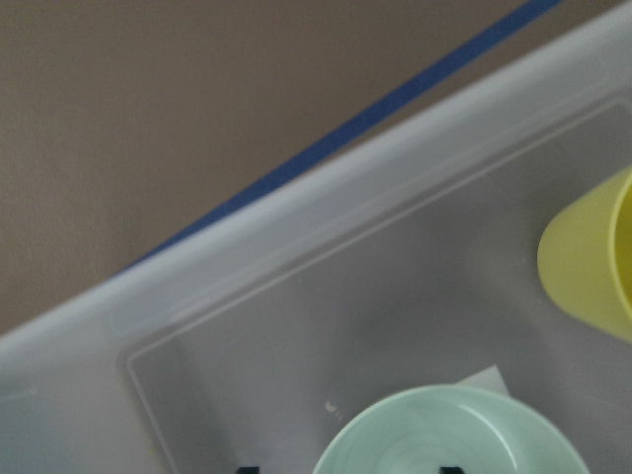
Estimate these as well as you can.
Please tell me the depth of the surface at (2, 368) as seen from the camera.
6.1 inches

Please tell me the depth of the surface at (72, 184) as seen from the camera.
9.7 inches

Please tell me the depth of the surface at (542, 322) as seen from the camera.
8.9 inches

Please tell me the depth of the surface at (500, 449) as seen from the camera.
8.6 inches

